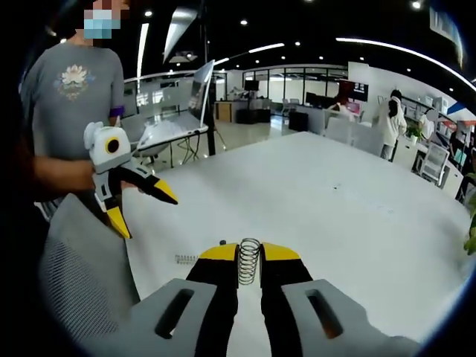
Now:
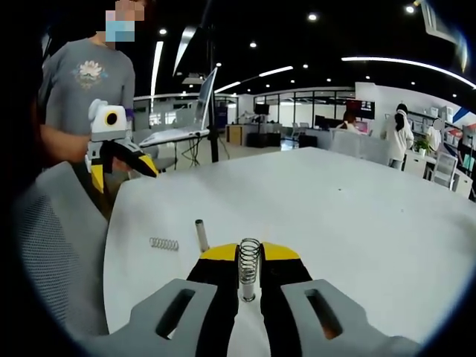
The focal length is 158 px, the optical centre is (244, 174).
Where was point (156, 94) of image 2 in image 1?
[142, 76]
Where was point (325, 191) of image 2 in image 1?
[321, 190]
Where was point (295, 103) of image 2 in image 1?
[285, 78]
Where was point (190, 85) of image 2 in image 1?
[177, 64]
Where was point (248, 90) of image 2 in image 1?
[237, 66]
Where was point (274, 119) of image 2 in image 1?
[263, 94]
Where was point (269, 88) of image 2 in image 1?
[259, 64]
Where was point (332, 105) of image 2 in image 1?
[323, 81]
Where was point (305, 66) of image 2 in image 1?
[297, 44]
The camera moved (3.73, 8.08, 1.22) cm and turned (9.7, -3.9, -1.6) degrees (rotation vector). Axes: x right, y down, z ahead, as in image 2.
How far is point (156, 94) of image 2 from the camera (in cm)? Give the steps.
In image 1: (142, 76)
Lens distortion: too large to triangulate
Depth ≈ 469.0 cm
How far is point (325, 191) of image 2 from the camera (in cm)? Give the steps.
In image 1: (321, 190)
Lens distortion: too large to triangulate
Depth ≈ 40.6 cm
